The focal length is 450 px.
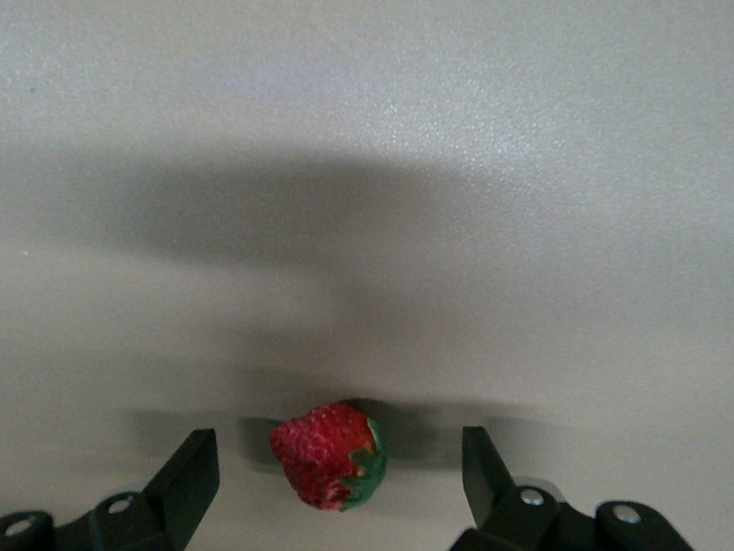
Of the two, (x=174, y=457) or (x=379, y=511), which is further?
(x=379, y=511)

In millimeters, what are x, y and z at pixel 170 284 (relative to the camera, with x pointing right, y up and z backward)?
(-64, -2, -142)

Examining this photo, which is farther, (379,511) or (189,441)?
(379,511)

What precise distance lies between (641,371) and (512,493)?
7.0 cm

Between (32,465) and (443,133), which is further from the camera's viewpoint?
(32,465)

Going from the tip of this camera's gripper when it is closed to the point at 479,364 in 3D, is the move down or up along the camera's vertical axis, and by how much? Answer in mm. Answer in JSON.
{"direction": "up", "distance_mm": 31}

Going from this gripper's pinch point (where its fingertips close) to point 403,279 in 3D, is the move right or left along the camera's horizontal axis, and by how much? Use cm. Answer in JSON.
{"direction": "right", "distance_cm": 2.1}

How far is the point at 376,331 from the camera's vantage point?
14.6cm

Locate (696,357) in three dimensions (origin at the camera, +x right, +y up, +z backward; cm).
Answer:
(10.8, -2.6, -14.5)

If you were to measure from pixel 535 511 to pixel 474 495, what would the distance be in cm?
3.6

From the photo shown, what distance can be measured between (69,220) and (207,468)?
0.089 m

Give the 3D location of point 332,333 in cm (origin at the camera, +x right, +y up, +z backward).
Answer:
(-1.2, -1.8, -14.7)

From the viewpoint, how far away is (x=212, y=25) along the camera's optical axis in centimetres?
12.3

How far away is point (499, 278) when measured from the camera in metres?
0.140

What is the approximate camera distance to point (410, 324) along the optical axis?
14.4 centimetres

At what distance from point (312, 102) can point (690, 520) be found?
195 mm

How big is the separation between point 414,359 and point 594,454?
0.240ft

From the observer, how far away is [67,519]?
0.169m

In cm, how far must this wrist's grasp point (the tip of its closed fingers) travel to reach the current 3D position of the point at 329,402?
2.0

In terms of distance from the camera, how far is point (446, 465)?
0.520ft

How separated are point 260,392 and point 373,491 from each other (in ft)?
0.165

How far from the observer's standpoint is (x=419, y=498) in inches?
6.31

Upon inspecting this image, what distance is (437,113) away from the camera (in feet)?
0.420

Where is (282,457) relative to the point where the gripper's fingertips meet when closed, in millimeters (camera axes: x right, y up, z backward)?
(-18, 1, 19)

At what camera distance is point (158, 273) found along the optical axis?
141mm
